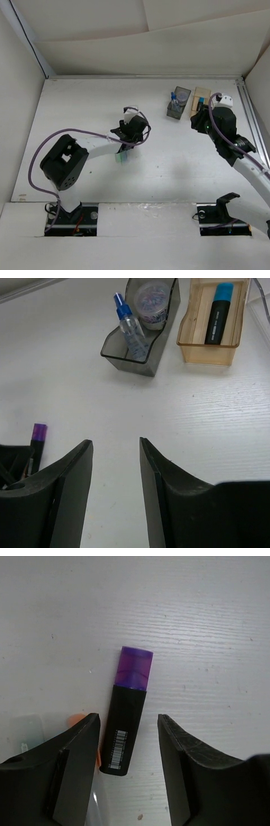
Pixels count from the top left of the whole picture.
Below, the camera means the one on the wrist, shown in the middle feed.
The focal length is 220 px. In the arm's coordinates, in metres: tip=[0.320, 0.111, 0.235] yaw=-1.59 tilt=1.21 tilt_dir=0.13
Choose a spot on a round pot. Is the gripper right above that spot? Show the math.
Round pot: pixel (151, 298)
Spot straight below the gripper: (170, 466)
Gap right in the image ≈ 0.001 m
Gap up in the image ≈ 0.252 m
Image right, in the arm's axes = (cos(yaw), sin(yaw)) = (cos(-1.59), sin(-1.59)) = (-0.019, -1.000)
Image up, in the arm's axes = (-sin(yaw), cos(yaw)) = (1.000, -0.019)
Move = gap right × image right + gap up × image up = 0.001 × (-0.019, -1.000) + 0.252 × (1.000, -0.019) = (0.252, -0.006) m
Target = tip + move = (0.320, 0.111) + (0.252, -0.006) = (0.572, 0.105) m
Distance to move = √(0.252² + (-0.006)²) = 0.252 m
Lined up (within 0.02 m)? 0.252 ≥ 0.02, so no
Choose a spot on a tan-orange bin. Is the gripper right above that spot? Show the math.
Tan-orange bin: pixel (190, 331)
Spot straight below the gripper: (170, 466)
Gap right in the image ≈ 0.051 m
Gap up in the image ≈ 0.216 m
Image right, in the arm's axes = (cos(yaw), sin(yaw)) = (cos(-1.59), sin(-1.59)) = (-0.019, -1.000)
Image up, in the arm's axes = (-sin(yaw), cos(yaw)) = (1.000, -0.019)
Move = gap right × image right + gap up × image up = 0.051 × (-0.019, -1.000) + 0.216 × (1.000, -0.019) = (0.215, -0.055) m
Target = tip + move = (0.320, 0.111) + (0.215, -0.055) = (0.535, 0.056) m
Distance to move = √(0.215² + (-0.055)²) = 0.222 m
Lined up (within 0.02 m)? 0.222 ≥ 0.02, so no
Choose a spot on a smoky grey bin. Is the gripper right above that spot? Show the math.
Smoky grey bin: pixel (111, 349)
Spot straight below the gripper: (170, 466)
Gap right in the image ≈ -0.072 m
Gap up in the image ≈ 0.184 m
Image right, in the arm's axes = (cos(yaw), sin(yaw)) = (cos(-1.59), sin(-1.59)) = (-0.019, -1.000)
Image up, in the arm's axes = (-sin(yaw), cos(yaw)) = (1.000, -0.019)
Move = gap right × image right + gap up × image up = -0.072 × (-0.019, -1.000) + 0.184 × (1.000, -0.019) = (0.185, 0.069) m
Target = tip + move = (0.320, 0.111) + (0.185, 0.069) = (0.505, 0.180) m
Distance to move = √(0.185² + 0.069²) = 0.197 m
Lined up (within 0.02 m)? 0.197 ≥ 0.02, so no
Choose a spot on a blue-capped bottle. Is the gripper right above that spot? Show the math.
Blue-capped bottle: pixel (130, 328)
Spot straight below the gripper: (170, 466)
Gap right in the image ≈ -0.036 m
Gap up in the image ≈ 0.210 m
Image right, in the arm's axes = (cos(yaw), sin(yaw)) = (cos(-1.59), sin(-1.59)) = (-0.019, -1.000)
Image up, in the arm's axes = (-sin(yaw), cos(yaw)) = (1.000, -0.019)
Move = gap right × image right + gap up × image up = -0.036 × (-0.019, -1.000) + 0.210 × (1.000, -0.019) = (0.211, 0.032) m
Target = tip + move = (0.320, 0.111) + (0.211, 0.032) = (0.531, 0.143) m
Distance to move = √(0.211² + 0.032²) = 0.213 m
Lined up (within 0.02 m)? 0.213 ≥ 0.02, so no
